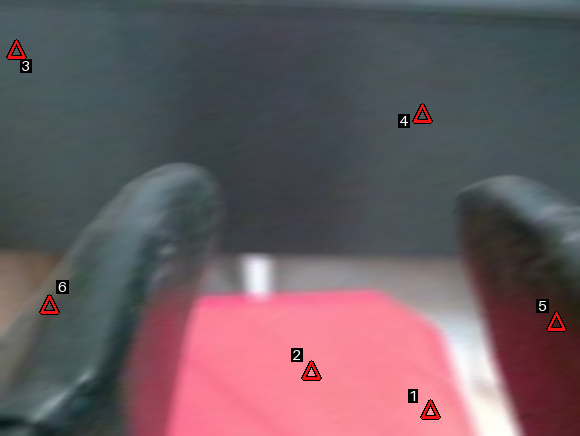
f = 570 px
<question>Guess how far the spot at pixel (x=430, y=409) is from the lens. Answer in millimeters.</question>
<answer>roughly 343 millimetres</answer>
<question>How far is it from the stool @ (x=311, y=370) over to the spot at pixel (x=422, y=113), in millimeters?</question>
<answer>roughly 371 millimetres</answer>
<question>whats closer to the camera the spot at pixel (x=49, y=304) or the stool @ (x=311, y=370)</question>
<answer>the spot at pixel (x=49, y=304)</answer>
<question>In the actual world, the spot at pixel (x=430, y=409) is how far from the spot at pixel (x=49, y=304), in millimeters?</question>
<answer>roughly 320 millimetres</answer>
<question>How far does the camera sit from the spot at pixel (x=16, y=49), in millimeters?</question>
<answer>roughly 589 millimetres</answer>
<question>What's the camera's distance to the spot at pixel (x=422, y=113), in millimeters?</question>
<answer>roughly 633 millimetres</answer>
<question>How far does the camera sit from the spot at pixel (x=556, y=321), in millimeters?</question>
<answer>roughly 66 millimetres</answer>
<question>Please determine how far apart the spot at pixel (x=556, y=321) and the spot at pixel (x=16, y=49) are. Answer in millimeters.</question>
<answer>roughly 636 millimetres</answer>
